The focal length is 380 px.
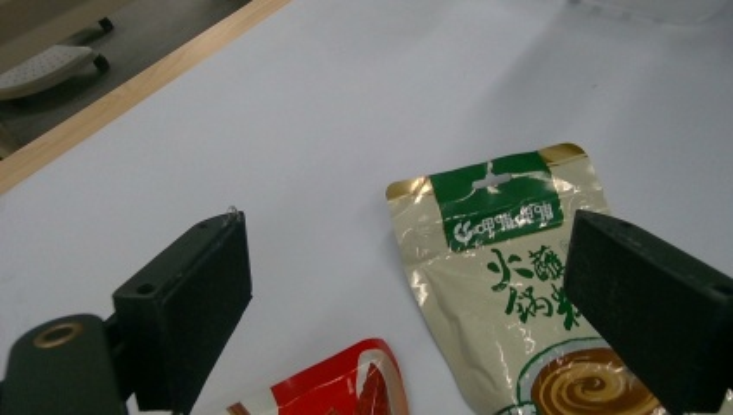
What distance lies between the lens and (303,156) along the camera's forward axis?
0.287 m

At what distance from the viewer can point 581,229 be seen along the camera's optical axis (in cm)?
8.3

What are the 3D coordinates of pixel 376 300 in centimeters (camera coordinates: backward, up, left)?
(-21.4, -5.3, -0.5)

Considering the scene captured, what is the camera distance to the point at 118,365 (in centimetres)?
6.0

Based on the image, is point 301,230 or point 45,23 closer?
point 301,230

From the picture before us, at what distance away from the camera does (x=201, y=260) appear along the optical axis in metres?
0.072

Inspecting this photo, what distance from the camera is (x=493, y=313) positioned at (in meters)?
0.188

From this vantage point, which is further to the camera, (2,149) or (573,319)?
(2,149)

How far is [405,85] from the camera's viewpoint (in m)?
0.315

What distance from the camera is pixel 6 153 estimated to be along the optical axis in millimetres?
1107

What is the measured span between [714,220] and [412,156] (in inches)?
7.10

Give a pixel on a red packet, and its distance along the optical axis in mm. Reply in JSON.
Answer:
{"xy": [346, 384], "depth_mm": 174}

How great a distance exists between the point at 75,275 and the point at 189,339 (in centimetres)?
25.2

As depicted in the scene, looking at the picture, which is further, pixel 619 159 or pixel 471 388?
pixel 619 159

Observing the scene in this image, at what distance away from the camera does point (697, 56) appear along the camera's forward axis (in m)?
0.285

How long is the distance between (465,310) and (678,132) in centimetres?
19.7

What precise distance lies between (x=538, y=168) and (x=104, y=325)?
226mm

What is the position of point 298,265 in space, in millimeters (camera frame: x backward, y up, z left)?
(-235, -36, 43)
